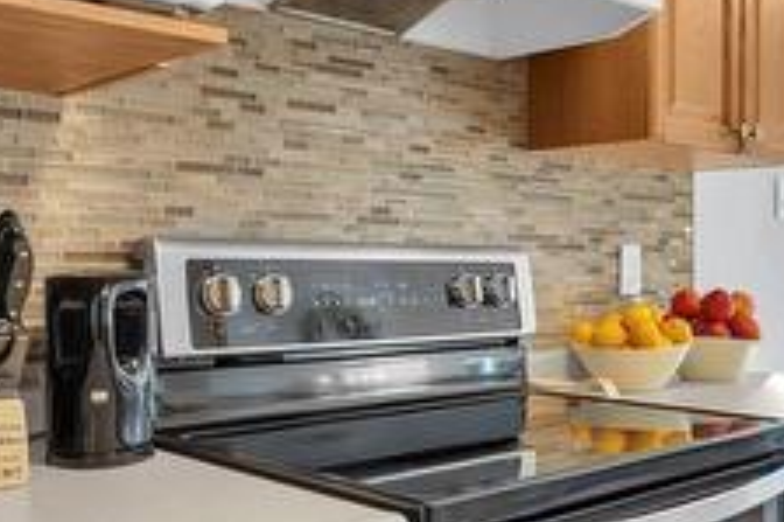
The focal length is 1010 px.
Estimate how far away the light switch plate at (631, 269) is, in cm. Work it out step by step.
Edges: (630, 241), (629, 298)
Actual span ≈ 13.0 cm
Span in the image = sqrt((630 - 629)^2 + (298 - 241)^2) = 57 px
Distance = focal length * actual span / span in the image = 1010 * 13.0 / 57 = 230.4 cm
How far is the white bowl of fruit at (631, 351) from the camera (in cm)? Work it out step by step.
Edges: (569, 340), (692, 340)
Actual span ≈ 24.5 cm
Span in the image = 692 - 569 = 123 px
Distance = focal length * actual span / span in the image = 1010 * 24.5 / 123 = 201.2 cm
